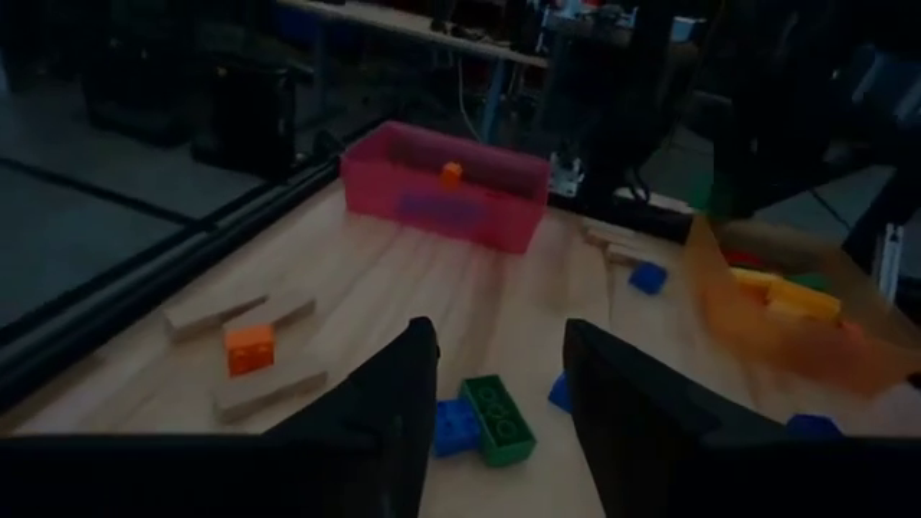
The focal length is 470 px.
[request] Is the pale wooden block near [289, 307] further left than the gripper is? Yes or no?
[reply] Yes.
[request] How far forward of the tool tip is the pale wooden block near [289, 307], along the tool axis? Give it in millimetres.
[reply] 265
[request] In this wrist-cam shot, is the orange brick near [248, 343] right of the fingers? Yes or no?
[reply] No.
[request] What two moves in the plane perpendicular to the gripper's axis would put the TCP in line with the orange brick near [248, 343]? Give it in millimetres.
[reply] 167 left, 113 down
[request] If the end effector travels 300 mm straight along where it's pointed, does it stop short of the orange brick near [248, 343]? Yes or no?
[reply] No.
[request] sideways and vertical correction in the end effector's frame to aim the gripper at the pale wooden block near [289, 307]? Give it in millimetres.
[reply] 160 left, 116 down
